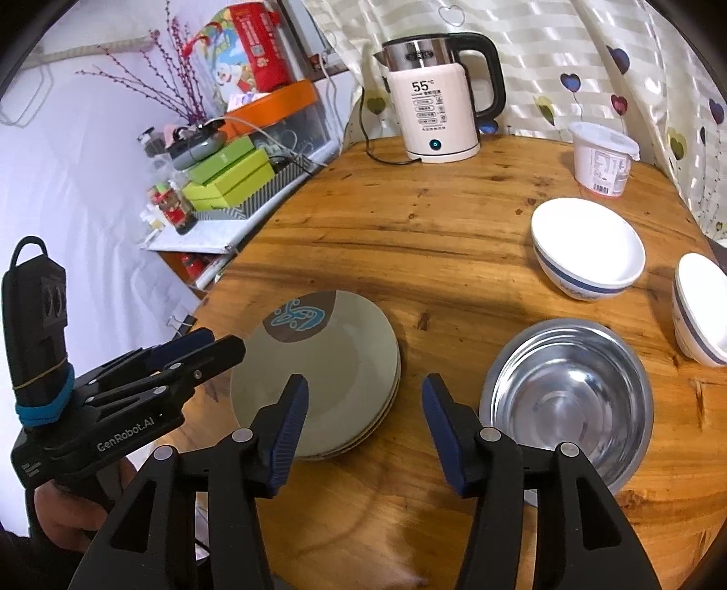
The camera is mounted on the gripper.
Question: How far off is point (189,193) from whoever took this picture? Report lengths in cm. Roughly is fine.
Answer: 60 cm.

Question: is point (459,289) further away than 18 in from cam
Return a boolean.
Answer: False

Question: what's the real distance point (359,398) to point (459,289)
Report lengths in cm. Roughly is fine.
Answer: 14 cm.

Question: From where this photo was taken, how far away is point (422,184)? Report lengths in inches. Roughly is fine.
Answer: 16 in.

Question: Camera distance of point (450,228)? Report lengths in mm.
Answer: 313 mm.

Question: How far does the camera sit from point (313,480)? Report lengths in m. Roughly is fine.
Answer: 0.19 m.

